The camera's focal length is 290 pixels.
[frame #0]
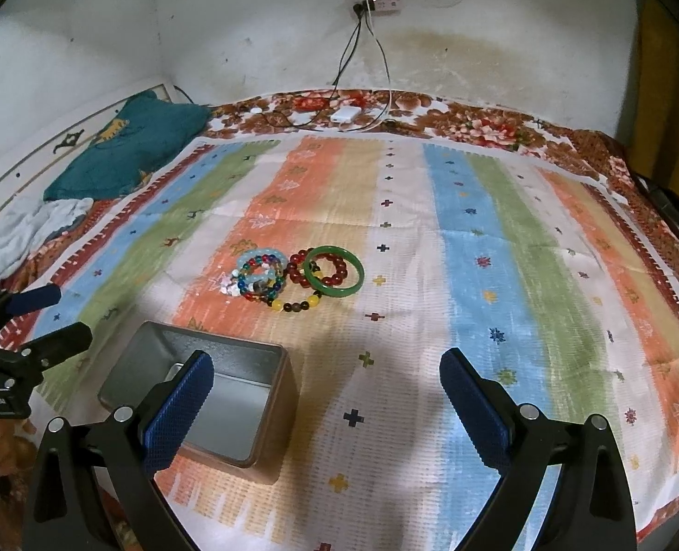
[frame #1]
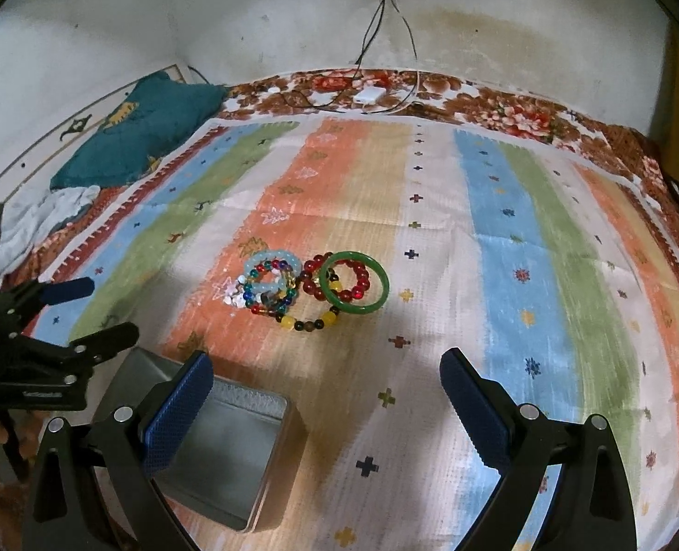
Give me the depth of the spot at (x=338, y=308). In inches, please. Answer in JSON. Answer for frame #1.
{"answer_in": 10.7}

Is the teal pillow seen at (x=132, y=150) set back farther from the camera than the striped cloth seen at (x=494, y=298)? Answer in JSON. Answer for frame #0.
{"answer": true}

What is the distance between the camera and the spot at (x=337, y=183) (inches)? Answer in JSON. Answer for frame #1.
{"answer_in": 17.2}

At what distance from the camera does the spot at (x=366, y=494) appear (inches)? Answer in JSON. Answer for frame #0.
{"answer_in": 6.4}

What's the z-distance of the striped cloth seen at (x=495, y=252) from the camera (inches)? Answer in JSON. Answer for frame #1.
{"answer_in": 12.3}

